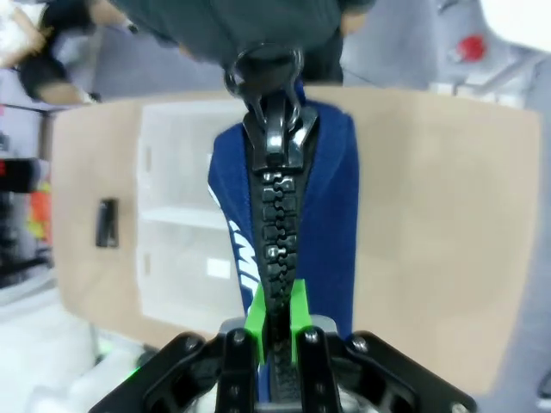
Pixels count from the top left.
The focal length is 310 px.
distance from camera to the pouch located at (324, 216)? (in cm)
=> It's roughly 13.3 cm from the lens.
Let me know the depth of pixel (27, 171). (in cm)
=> About 149.4 cm.
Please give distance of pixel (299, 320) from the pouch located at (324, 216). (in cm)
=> It's about 4.5 cm.
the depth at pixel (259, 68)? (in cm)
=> Its depth is about 12.5 cm.
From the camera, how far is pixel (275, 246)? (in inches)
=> It's about 4.5 in away.
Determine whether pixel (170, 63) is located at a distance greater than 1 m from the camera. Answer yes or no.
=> yes
